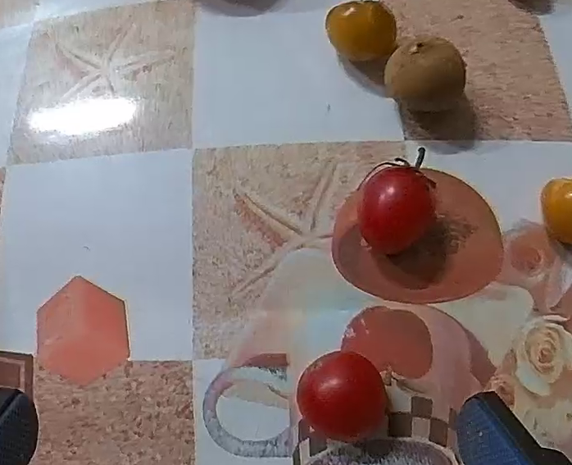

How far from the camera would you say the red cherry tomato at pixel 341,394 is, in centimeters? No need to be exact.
12 centimetres
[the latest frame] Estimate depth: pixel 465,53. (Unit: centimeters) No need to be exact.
16 centimetres
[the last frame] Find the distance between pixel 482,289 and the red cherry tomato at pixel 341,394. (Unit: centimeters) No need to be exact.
6 centimetres
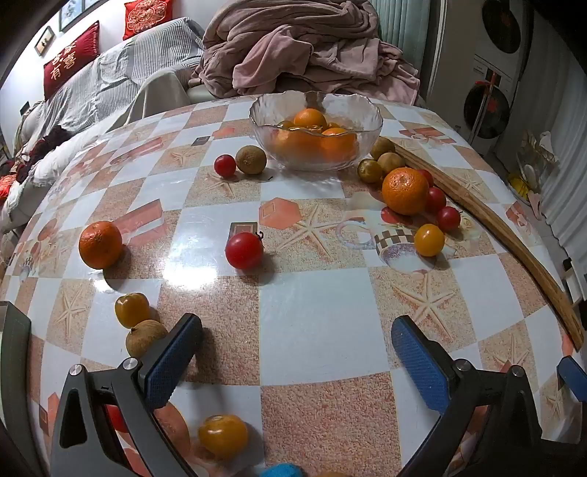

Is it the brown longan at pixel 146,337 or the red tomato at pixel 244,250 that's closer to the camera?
the brown longan
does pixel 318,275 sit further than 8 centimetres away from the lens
yes
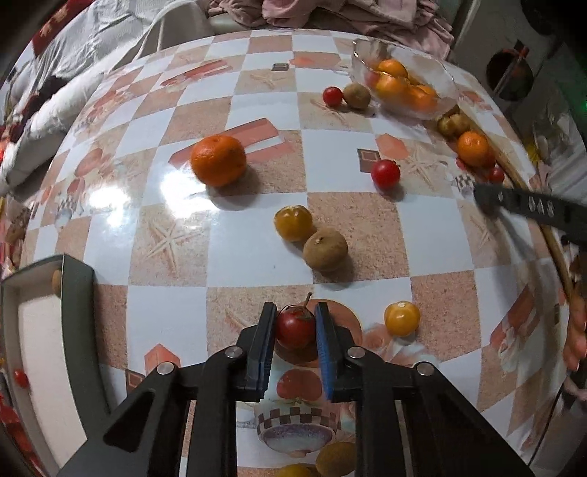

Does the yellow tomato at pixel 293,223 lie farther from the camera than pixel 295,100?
no
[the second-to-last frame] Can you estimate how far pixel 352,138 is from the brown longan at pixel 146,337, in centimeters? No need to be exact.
18 centimetres
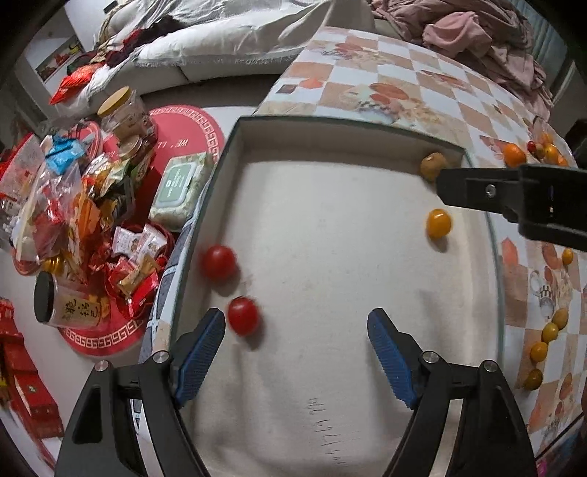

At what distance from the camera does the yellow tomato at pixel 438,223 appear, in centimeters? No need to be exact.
14 centimetres
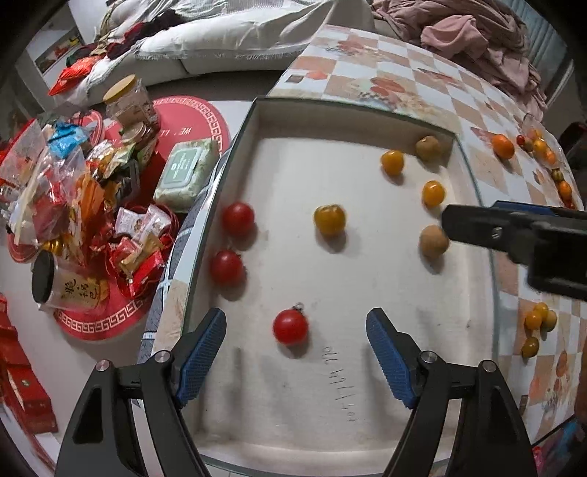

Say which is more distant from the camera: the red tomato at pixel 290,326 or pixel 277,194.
pixel 277,194
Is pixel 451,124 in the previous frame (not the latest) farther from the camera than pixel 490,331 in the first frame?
yes
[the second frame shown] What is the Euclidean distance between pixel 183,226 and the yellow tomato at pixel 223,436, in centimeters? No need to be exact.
14 centimetres
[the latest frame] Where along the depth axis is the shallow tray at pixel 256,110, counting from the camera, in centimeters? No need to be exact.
18 centimetres
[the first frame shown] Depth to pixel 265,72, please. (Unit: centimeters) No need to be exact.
16 centimetres
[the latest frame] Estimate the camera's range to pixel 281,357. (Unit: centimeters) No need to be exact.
13 centimetres
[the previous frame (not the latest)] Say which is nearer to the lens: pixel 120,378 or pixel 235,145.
pixel 120,378
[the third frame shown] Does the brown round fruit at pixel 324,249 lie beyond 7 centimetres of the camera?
yes
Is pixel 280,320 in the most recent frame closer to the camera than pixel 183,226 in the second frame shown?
yes
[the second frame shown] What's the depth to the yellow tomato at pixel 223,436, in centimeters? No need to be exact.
7 centimetres
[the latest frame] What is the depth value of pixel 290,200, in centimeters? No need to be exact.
17 centimetres
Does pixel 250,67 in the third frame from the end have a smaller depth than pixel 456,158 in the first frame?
no
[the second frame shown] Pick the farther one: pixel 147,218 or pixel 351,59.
pixel 351,59
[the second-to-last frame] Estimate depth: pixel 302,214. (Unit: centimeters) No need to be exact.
17 centimetres
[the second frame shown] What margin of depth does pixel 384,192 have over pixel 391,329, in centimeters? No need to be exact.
5 centimetres
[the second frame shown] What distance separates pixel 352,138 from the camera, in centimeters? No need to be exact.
15 centimetres
